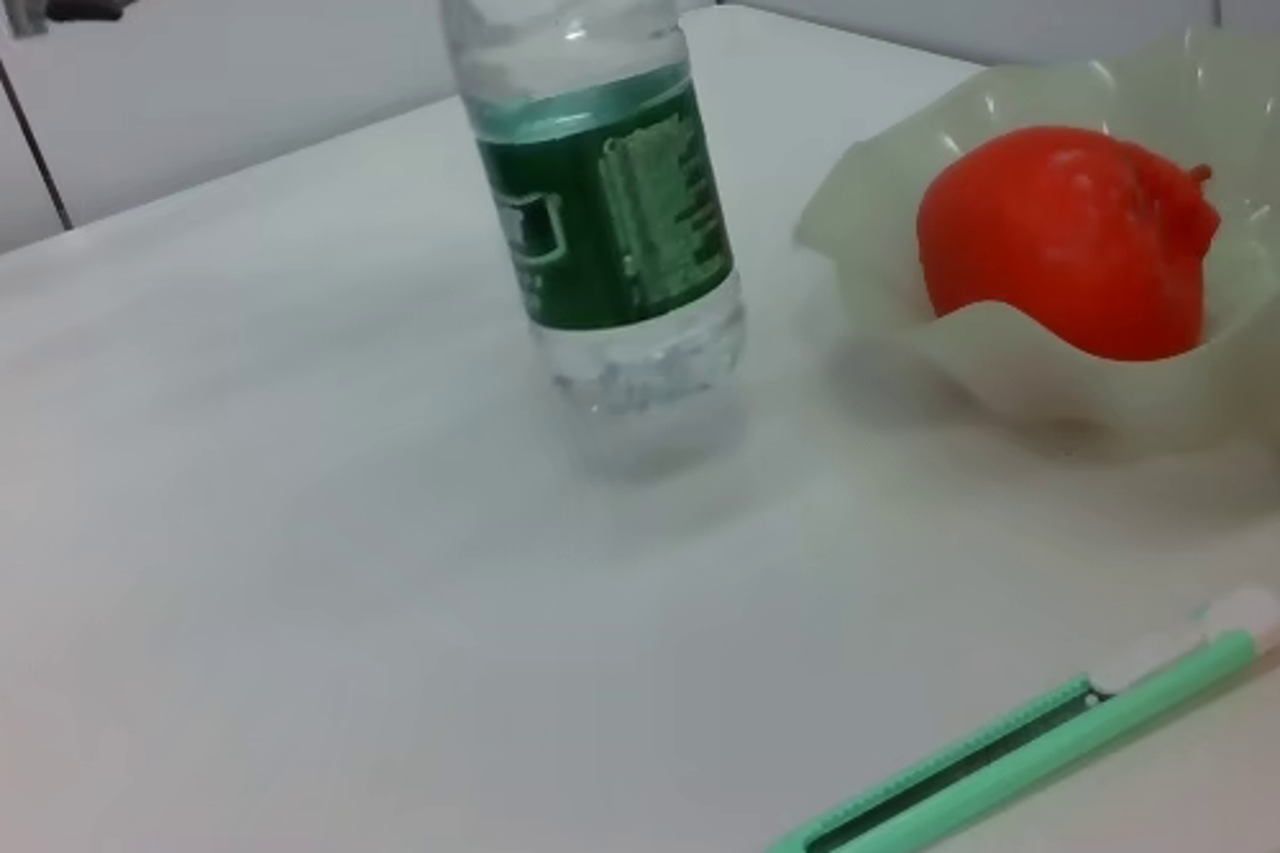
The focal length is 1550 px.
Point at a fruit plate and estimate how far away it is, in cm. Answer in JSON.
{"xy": [1253, 101], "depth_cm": 52.3}
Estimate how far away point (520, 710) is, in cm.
38.2
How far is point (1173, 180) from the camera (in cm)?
45.2
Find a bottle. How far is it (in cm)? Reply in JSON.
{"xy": [600, 178], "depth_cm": 40.9}
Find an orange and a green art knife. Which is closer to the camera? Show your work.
Orange: pixel (1073, 236), depth ~ 42.1 cm
Green art knife: pixel (1022, 749), depth ~ 32.2 cm
Depths: 32.2 < 42.1
Answer: green art knife
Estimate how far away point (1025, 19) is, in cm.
70.2
